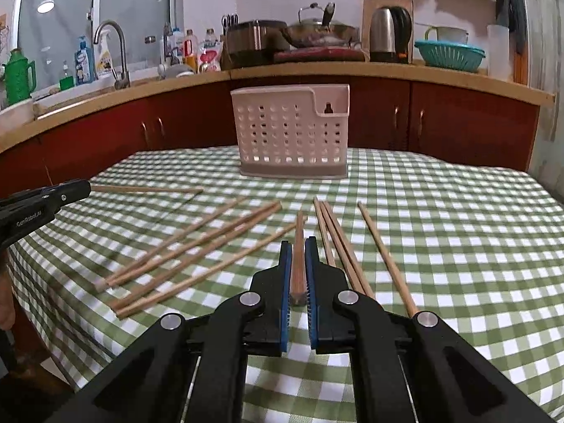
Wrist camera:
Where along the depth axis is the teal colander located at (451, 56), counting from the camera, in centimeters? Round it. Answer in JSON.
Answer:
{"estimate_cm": 70}
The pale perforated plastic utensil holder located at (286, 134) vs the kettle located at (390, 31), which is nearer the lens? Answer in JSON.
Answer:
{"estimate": "pale perforated plastic utensil holder"}
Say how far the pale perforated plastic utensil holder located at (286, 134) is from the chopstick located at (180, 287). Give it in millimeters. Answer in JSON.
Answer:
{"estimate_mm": 269}
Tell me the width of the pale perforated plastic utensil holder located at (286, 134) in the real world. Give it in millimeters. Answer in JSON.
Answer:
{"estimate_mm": 178}
